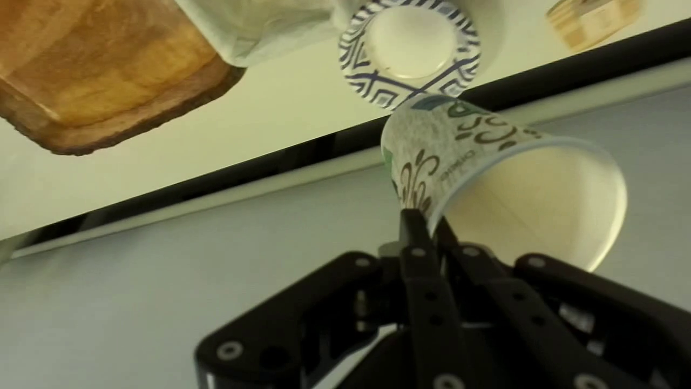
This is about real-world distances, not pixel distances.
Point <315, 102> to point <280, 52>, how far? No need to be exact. Roughly 0.12 m.
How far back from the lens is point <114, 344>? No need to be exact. Roughly 0.74 m.
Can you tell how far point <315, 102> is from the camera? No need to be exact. Roughly 0.56 m.
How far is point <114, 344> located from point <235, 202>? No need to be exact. Roughly 0.35 m.
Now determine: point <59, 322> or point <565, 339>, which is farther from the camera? Point <59, 322>.
